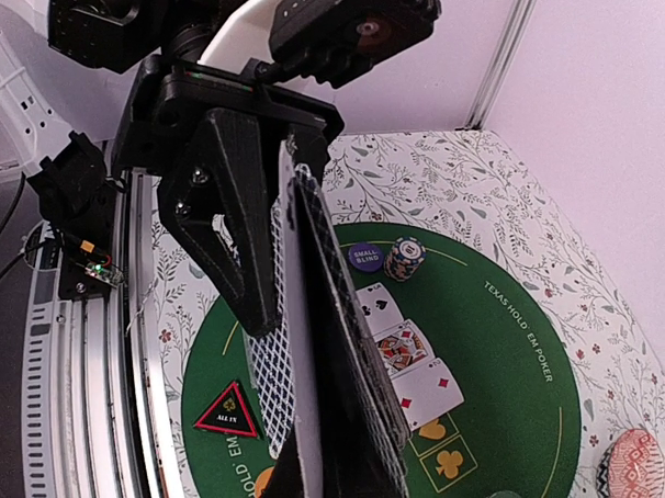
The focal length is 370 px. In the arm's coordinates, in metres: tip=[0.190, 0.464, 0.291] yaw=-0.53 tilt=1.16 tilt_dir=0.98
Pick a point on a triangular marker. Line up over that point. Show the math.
Triangular marker: at (227, 416)
Going straight down, the gripper lands at: (283, 480)
Error right in the picture ≈ -0.057 m
Error up in the picture ≈ 0.062 m
Picture right, in the arm's axes = (cos(yaw), sin(yaw)) = (cos(-0.53), sin(-0.53)) = (0.863, -0.506)
Picture up, in the arm's axes = (-sin(yaw), cos(yaw)) = (0.506, 0.863)
Move = error right × picture right + error up × picture up = -0.057 × (0.863, -0.506) + 0.062 × (0.506, 0.863) = (-0.018, 0.082) m
Goal = tip + move = (0.190, 0.464) + (-0.018, 0.082) = (0.172, 0.546) m
Length of the move = √((-0.018)² + 0.082²) = 0.084 m
Lined up already (within 0.02 m)? 0.084 ≥ 0.02, so no
